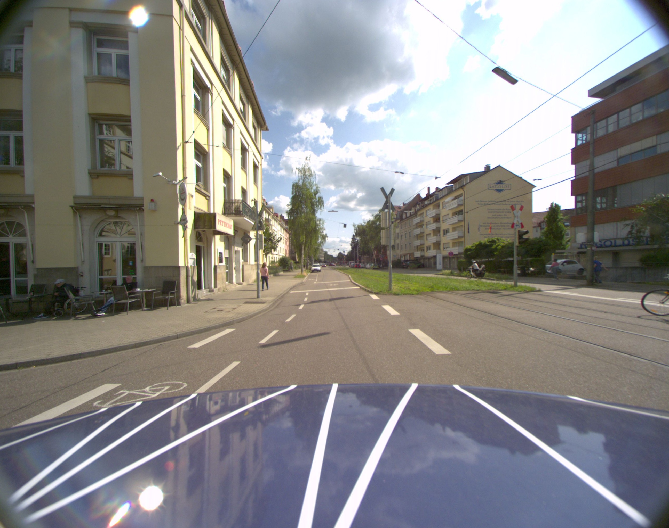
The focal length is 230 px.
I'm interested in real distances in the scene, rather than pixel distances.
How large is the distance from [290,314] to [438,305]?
5442 millimetres

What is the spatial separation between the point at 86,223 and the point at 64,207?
2.77ft

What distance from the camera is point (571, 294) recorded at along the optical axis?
36.6 feet

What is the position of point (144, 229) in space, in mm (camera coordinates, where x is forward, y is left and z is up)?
(8953, 7305, 1400)

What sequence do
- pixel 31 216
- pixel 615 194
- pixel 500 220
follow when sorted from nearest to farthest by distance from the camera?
pixel 31 216, pixel 615 194, pixel 500 220

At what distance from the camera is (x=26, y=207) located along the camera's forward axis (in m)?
8.52

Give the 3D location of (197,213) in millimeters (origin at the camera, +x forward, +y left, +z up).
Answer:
(10662, 6294, 2405)

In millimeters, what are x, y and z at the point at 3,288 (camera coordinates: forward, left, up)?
(10808, 15281, -1015)

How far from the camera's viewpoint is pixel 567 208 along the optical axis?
75.3 metres

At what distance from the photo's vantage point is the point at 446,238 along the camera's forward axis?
47.0 metres

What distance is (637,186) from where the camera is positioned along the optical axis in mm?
25789

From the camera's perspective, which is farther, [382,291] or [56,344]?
[382,291]

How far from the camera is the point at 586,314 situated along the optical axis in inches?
274

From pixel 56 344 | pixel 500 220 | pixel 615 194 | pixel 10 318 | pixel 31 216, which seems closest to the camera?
pixel 56 344

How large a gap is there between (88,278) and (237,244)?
7880 mm

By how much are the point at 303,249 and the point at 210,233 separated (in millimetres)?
19264

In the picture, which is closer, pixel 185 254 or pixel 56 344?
pixel 56 344

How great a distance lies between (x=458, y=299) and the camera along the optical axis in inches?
386

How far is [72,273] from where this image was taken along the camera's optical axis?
867cm

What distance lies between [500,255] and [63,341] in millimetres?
30683

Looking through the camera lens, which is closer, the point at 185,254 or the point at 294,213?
the point at 185,254

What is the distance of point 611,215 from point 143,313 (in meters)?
44.7

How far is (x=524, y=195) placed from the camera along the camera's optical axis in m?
41.1
